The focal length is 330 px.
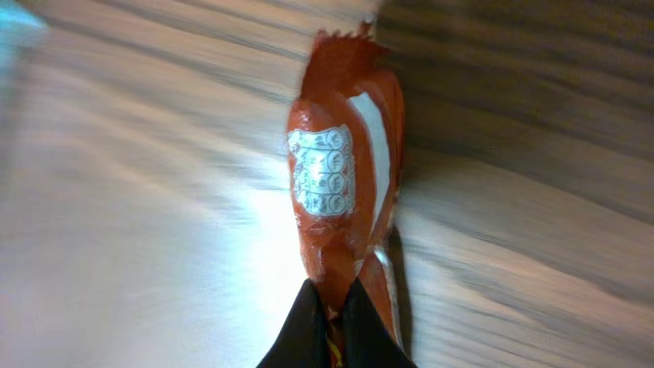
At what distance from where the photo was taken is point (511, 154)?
100mm

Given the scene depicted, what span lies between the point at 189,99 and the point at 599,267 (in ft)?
0.49

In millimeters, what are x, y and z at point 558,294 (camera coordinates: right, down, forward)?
(79, 38, 111)

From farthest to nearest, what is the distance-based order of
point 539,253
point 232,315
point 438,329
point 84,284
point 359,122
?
1. point 84,284
2. point 232,315
3. point 438,329
4. point 539,253
5. point 359,122

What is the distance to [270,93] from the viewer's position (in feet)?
0.37

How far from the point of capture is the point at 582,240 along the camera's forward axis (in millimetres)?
103

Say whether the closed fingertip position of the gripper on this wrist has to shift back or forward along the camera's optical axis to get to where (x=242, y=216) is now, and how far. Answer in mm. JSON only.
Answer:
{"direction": "forward", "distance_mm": 40}

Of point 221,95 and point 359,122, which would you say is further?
point 221,95

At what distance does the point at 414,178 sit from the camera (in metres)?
0.11

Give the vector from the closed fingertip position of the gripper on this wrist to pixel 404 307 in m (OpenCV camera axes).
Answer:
(0.031, 0.014, 0.034)

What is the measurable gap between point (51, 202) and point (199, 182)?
9.0 cm

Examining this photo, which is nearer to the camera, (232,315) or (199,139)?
(199,139)

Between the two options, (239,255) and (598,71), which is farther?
(239,255)

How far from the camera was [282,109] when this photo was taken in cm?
11.5

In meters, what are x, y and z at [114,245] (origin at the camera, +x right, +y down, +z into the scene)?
(-0.102, 0.031, 0.161)

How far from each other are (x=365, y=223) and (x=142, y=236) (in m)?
0.12

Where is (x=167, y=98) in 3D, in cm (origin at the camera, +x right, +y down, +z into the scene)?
(-6.0, -3.2, 12.5)

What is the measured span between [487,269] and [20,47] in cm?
20.2

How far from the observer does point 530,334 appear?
4.65 inches

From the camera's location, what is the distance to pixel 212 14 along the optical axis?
110 mm

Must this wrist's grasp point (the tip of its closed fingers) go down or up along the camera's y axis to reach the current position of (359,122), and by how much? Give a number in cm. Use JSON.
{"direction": "up", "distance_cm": 4.8}

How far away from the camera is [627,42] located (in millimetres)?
84

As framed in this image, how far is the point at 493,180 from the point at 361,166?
54mm

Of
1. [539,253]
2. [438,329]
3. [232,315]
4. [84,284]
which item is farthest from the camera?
[84,284]

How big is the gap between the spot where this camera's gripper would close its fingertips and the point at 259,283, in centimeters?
5.8

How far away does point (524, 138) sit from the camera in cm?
9.8
